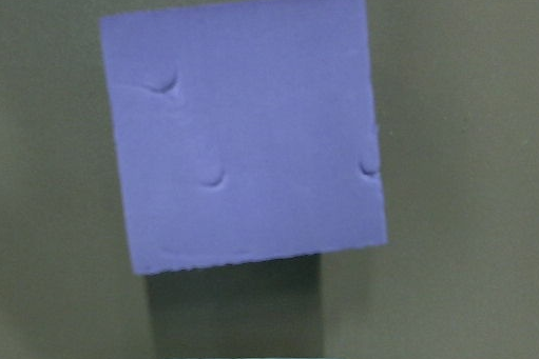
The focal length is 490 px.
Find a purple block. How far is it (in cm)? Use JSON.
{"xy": [242, 100], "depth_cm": 11.2}
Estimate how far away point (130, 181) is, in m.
0.11
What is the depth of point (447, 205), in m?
0.18
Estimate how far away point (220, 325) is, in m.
0.18
